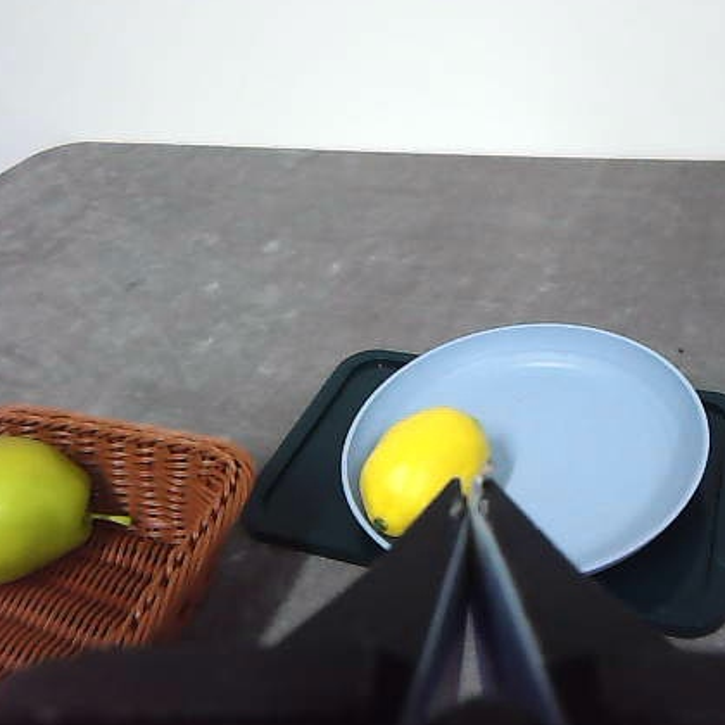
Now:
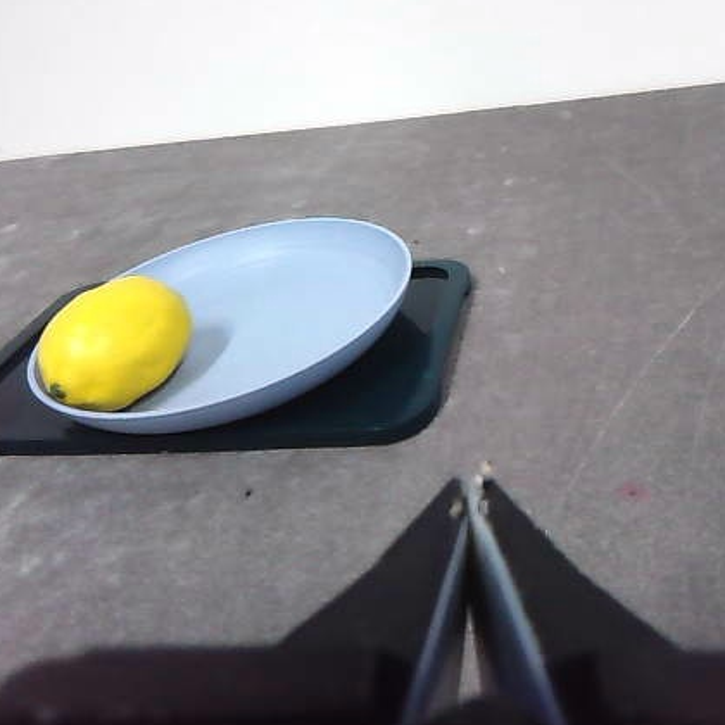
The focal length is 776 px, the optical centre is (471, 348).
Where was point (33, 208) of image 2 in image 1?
[288, 222]
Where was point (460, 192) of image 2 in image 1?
[722, 285]
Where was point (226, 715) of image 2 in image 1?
on the gripper
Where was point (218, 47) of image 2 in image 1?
[471, 70]
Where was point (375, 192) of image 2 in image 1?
[629, 267]
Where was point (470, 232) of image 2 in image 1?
out of view
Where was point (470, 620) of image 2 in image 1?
on the gripper
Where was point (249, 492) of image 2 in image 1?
hidden
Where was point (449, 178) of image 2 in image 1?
[708, 262]
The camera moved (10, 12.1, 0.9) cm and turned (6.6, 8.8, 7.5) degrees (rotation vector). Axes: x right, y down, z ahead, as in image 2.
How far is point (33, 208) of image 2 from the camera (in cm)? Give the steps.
Match in image 1: (288, 222)
Lens distortion: small
Corrected for the turn = (288, 222) rotated by (-6.6, -8.8, -7.5) degrees = (149, 342)
Disparity in y = 342 - 208 = 134 px
Pixels from centre = 342 - 348 = -6 px
Depth = (focal length * move down - pixels from centre * move ahead) / disparity = (776 * 12.1 - (-6) * 0.9) / 134 = (9389.6 - (-5.4)) / 134 = 9395 / 134 = 70.1 cm
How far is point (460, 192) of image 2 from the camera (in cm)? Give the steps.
Match in image 1: (722, 285)
Lens distortion: small
Corrected for the turn = (722, 285) rotated by (-6.6, -8.8, -7.5) degrees = (591, 352)
Disparity in y = 352 - 192 = 160 px
Pixels from centre = 352 - 348 = 4 px
Depth = (focal length * move down - pixels from centre * move ahead) / disparity = (776 * 12.1 - 4 * 0.9) / 160 = (9389.6 - 3.6) / 160 = 9386 / 160 = 58.7 cm
